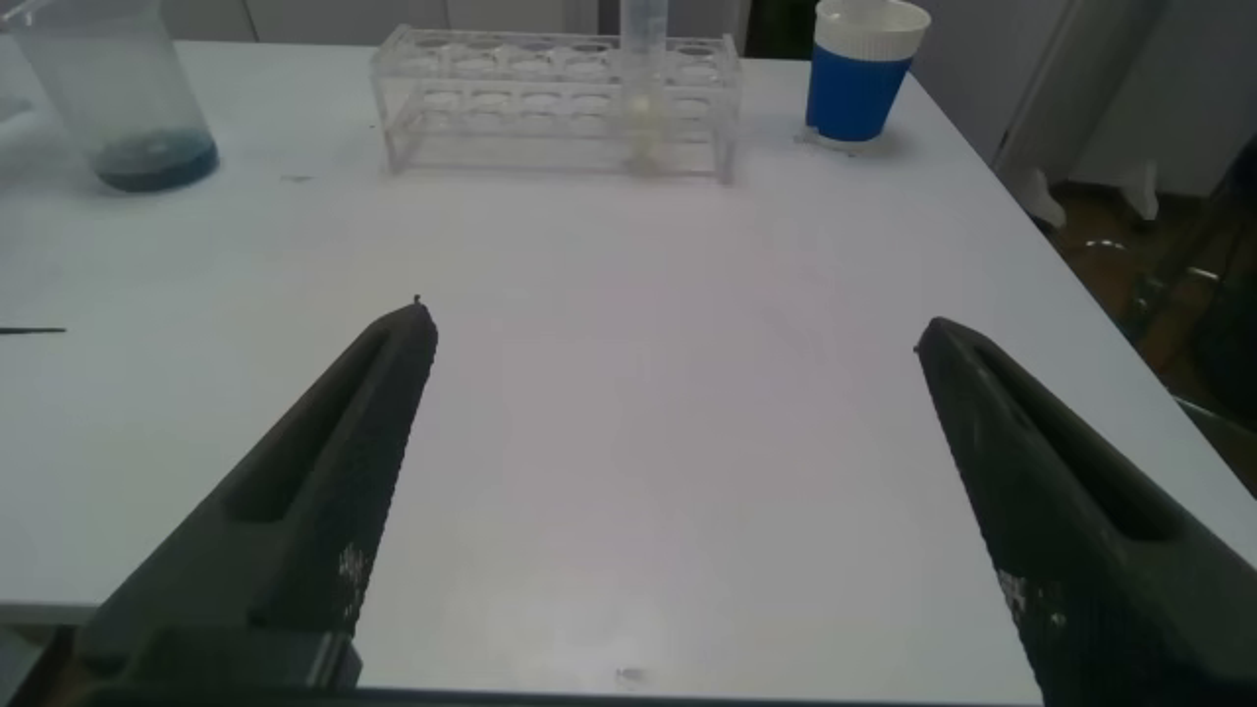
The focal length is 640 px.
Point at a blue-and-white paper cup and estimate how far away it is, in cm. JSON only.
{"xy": [871, 30], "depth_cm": 42.0}
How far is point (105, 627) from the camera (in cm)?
6.2
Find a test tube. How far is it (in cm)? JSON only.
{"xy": [643, 136], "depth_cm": 42.9}
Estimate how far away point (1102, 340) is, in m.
0.335
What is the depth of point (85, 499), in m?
0.255
